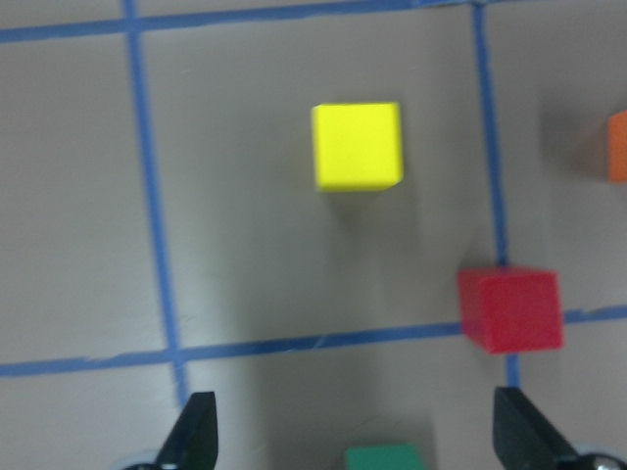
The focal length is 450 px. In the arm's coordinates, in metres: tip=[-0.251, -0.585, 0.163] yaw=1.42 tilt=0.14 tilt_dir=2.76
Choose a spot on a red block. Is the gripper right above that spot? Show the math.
Red block: at (510, 304)
Spot straight below the gripper: (328, 322)
Offset right in the image ≈ 0.111 m
Offset up in the image ≈ 0.017 m
Image right, in the arm's axes = (cos(yaw), sin(yaw)) = (cos(1.42), sin(1.42)) = (0.150, 0.989)
Image up, in the arm's axes = (-sin(yaw), cos(yaw)) = (-0.989, 0.150)
Move = offset right * image right + offset up * image up = 0.111 * (0.150, 0.989) + 0.017 * (-0.989, 0.150) = (0.000, 0.112) m
Goal = tip + move = (-0.251, -0.585) + (0.000, 0.112) = (-0.251, -0.473) m
Distance to move = sqrt(0.000^2 + 0.112^2) = 0.112 m
Lined up (within 0.02 m)? 0.112 >= 0.02, so no
